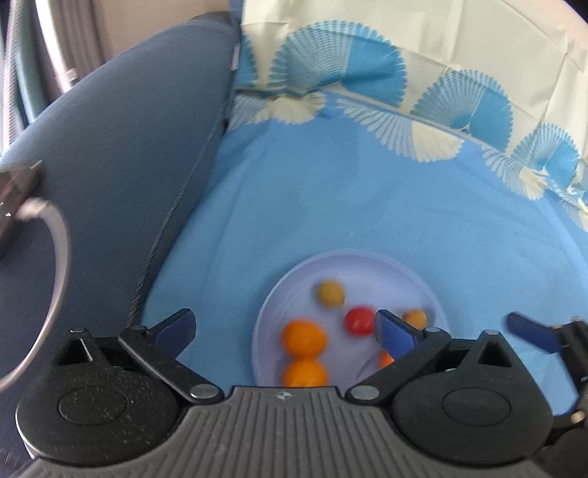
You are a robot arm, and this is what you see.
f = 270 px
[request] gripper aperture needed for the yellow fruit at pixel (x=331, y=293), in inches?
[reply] The true width of the yellow fruit at pixel (x=331, y=293) is 1.1in.
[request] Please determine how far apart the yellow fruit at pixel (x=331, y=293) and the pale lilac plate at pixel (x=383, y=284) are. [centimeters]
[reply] The vector from the yellow fruit at pixel (x=331, y=293) to the pale lilac plate at pixel (x=383, y=284) has a length of 5.9cm.
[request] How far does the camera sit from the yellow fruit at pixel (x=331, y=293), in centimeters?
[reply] Relative to the camera, the yellow fruit at pixel (x=331, y=293) sits at a depth of 25.6cm.
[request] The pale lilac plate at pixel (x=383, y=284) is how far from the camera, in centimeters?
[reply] In camera coordinates, the pale lilac plate at pixel (x=383, y=284) has a depth of 26.9cm.
